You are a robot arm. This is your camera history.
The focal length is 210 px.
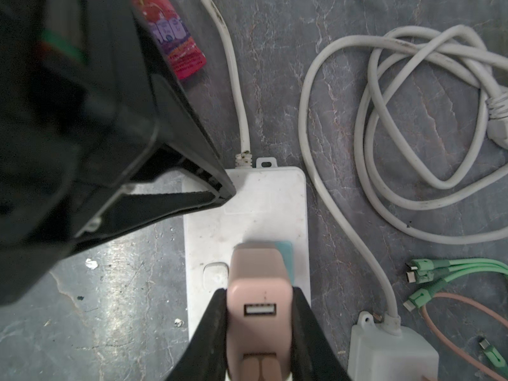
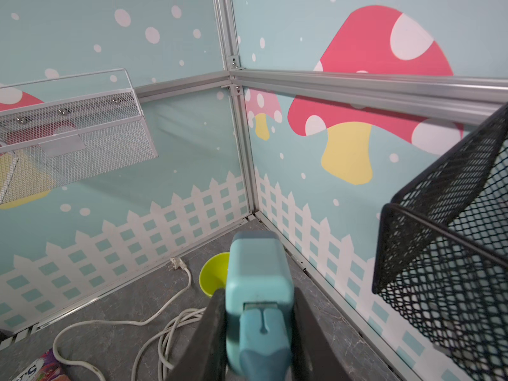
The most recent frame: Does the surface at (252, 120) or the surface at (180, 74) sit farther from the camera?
The surface at (252, 120), it's more distant.
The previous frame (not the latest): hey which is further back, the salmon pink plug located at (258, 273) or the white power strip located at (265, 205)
That would be the white power strip.
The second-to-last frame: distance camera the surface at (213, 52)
It's about 6.2 inches away.
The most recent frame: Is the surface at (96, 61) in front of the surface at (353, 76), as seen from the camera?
Nope.
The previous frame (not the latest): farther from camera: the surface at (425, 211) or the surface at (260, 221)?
That's the surface at (425, 211).
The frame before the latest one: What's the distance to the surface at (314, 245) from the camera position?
Around 6.7 inches.
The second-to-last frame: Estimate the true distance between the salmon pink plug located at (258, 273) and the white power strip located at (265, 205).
approx 2.1 inches
